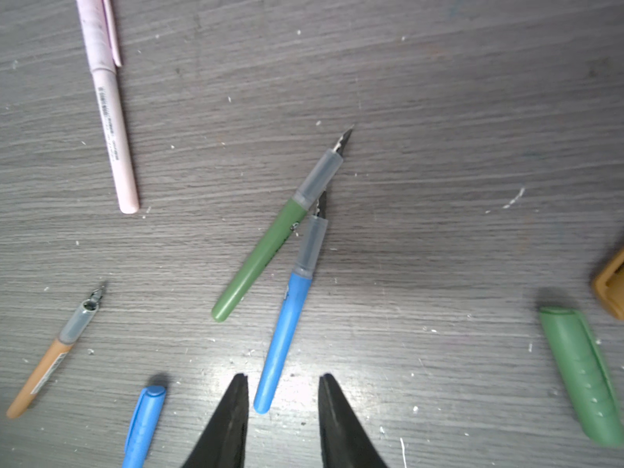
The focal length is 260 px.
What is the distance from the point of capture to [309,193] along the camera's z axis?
138 millimetres

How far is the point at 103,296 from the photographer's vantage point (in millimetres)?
166

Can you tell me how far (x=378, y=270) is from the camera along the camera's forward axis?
0.144 meters

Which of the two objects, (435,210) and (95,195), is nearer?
(435,210)

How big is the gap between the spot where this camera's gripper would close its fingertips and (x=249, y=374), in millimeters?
74

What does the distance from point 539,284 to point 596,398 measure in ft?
0.159

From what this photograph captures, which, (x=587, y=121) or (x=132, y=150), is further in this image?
(x=132, y=150)

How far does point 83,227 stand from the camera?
0.165m

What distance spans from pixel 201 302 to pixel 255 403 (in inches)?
2.52

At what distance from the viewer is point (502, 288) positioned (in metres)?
0.138

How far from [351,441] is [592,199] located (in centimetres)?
14.9

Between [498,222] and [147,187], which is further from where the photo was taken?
[147,187]

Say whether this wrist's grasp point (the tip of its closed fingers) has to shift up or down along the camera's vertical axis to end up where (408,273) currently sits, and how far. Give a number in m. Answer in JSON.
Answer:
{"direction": "up", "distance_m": 0.032}

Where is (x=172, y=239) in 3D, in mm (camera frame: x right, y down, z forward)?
(-88, 3, 158)

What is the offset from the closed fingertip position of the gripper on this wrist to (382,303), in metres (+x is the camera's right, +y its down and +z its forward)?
(0.045, -0.016, 0.051)

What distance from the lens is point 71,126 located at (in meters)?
0.162

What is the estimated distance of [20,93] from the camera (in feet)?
0.544

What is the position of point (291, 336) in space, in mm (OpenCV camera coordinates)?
(-12, 53, 145)

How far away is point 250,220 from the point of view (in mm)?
151

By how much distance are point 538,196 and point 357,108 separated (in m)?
0.094

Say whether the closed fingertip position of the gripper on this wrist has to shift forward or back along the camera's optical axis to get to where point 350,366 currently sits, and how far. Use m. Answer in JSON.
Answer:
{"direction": "forward", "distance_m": 0.054}

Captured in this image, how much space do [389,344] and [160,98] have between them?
190 millimetres

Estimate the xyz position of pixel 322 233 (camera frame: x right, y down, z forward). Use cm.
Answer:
(0.5, 0.0, 14.0)

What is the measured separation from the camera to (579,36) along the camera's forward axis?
0.130 metres

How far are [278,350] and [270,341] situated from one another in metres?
0.011
